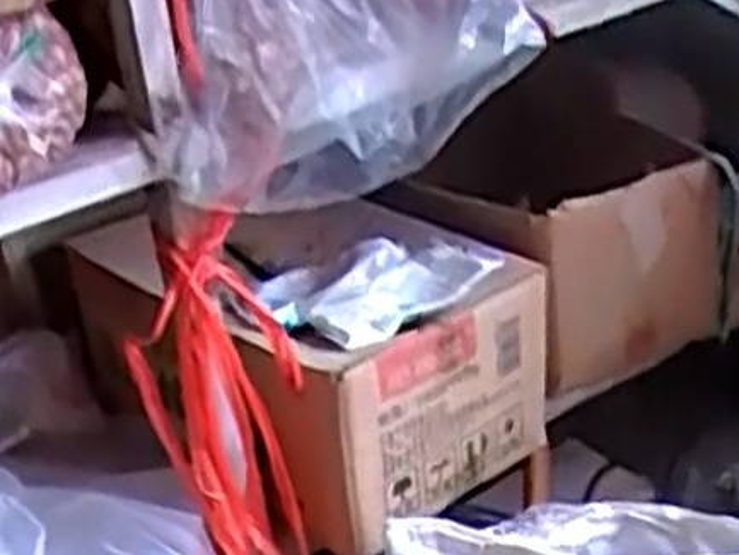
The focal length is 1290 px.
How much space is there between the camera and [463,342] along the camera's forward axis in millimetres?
1030

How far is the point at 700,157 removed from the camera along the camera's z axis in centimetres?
117.2

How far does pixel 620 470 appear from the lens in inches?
55.25

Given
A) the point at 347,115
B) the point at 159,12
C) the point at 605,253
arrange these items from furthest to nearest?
the point at 605,253 > the point at 347,115 > the point at 159,12

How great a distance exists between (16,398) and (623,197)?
22.91 inches

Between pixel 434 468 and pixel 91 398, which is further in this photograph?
pixel 91 398

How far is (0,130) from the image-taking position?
30.48 inches

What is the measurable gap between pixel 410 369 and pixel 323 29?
0.268 metres

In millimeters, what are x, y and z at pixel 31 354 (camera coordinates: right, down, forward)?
(-316, 73, 1221)

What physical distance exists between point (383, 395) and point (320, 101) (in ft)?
0.767

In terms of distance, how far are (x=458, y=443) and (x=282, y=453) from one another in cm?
15.9

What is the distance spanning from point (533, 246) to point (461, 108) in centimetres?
25.6

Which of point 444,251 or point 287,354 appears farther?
point 444,251

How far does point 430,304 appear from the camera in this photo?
105.1 centimetres

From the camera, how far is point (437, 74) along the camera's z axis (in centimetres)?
87.7

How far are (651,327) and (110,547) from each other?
60.1 centimetres

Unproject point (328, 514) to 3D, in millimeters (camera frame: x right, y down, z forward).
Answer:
(-34, 194, 1044)

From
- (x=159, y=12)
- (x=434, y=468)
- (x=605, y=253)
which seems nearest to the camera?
(x=159, y=12)

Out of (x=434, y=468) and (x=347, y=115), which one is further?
(x=434, y=468)

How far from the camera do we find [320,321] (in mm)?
1075

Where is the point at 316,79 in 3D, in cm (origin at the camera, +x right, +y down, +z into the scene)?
(-3.6, -13.4, 89.3)

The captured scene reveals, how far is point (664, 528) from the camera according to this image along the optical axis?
3.324ft

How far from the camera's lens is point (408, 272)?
110.1cm
